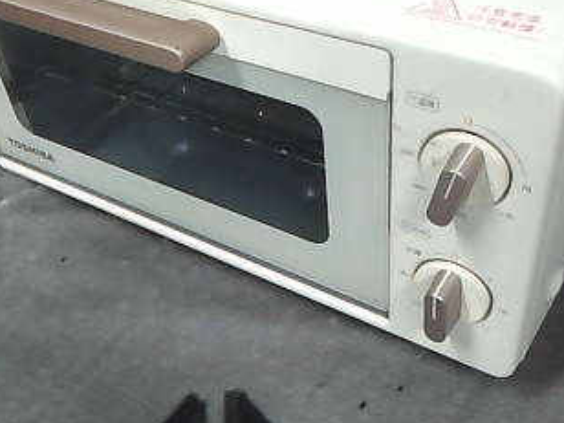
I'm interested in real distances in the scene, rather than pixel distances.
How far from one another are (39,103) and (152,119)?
0.258ft

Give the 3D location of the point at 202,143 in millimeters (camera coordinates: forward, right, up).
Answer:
(540, -52, 45)

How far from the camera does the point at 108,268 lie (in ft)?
1.692

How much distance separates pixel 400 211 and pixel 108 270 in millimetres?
220

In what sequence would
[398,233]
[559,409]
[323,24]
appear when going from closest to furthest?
[323,24]
[398,233]
[559,409]

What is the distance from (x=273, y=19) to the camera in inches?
13.30

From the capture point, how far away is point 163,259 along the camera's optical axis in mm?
518

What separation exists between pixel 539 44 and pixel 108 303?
29.9 centimetres

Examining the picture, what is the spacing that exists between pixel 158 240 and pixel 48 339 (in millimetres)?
96

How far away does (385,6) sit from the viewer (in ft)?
1.074

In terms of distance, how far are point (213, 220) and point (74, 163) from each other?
115 mm

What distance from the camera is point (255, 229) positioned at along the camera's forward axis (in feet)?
1.490

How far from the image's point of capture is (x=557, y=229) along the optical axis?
0.362 m

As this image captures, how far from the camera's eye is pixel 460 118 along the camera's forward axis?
0.317 meters

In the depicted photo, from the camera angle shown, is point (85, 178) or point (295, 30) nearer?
point (295, 30)

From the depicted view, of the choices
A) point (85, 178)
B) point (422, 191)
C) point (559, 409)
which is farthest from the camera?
point (85, 178)

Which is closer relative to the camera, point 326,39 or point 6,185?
point 326,39

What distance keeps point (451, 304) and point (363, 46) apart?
125 millimetres

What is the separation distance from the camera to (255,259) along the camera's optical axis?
474mm

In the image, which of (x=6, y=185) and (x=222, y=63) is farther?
(x=6, y=185)

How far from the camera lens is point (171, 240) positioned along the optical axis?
529 millimetres

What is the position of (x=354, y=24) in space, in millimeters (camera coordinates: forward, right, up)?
(322, 27, 72)

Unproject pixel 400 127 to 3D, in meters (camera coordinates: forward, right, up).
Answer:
(0.337, 0.047, 0.034)
